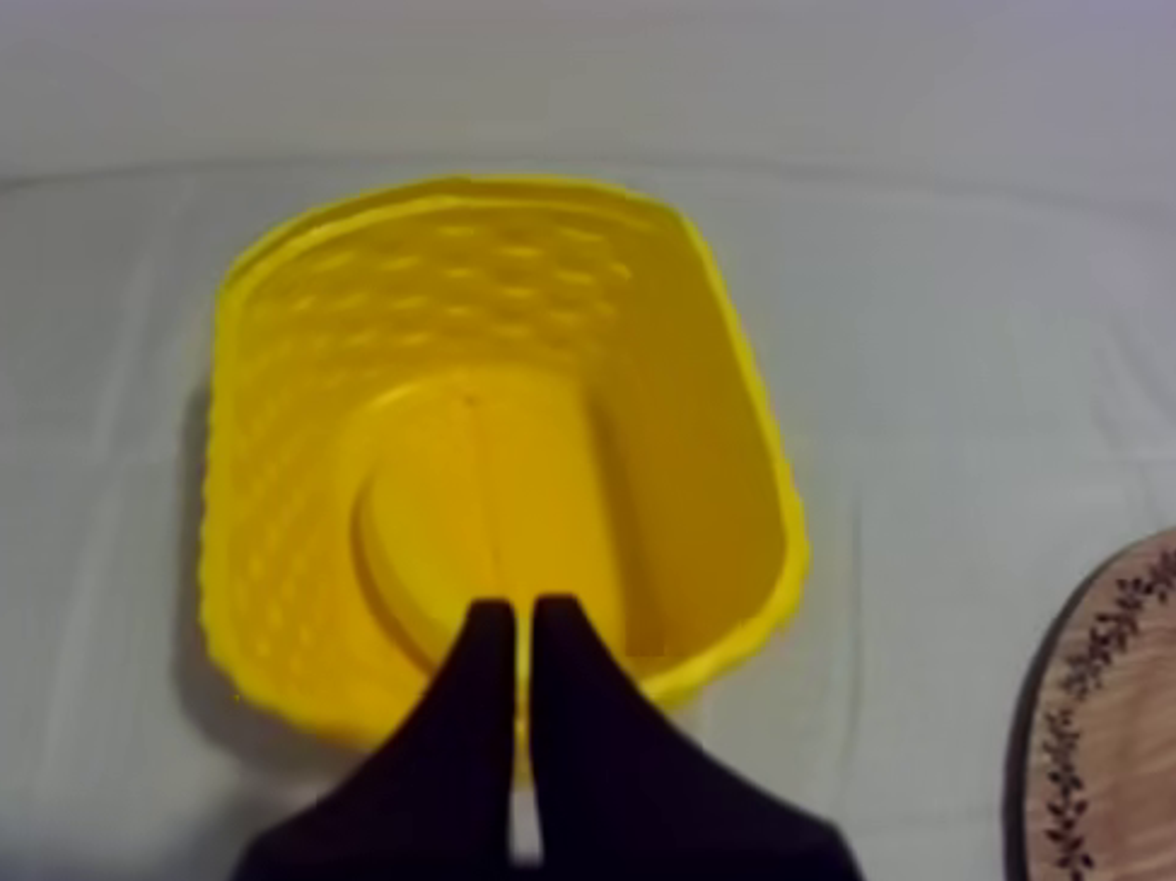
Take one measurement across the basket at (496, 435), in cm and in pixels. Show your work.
True size ≈ 19.2 cm
Edges: (207, 490), (766, 411)
Size in the image = √((766 - 207)² + (490 - 411)²) = 565 px
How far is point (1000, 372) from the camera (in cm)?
48.2
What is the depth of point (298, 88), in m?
0.542
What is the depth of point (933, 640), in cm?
38.9
